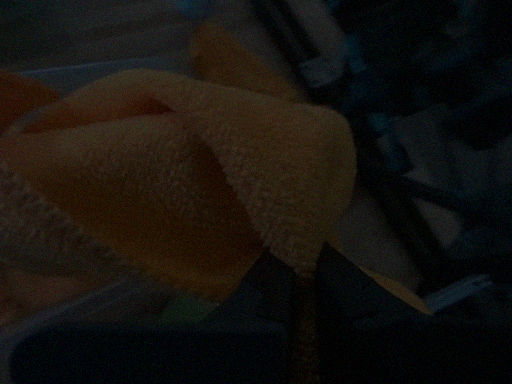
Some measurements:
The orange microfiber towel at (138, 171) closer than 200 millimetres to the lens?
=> Yes.
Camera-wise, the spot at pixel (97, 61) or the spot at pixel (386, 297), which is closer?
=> The spot at pixel (386, 297).
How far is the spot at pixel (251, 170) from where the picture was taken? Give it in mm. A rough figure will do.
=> 91 millimetres.
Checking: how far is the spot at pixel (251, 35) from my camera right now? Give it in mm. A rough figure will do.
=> 578 millimetres.
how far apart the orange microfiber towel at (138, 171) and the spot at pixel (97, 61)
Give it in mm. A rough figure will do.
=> 410 millimetres.
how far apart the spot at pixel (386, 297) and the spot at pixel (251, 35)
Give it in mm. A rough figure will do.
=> 585 millimetres.
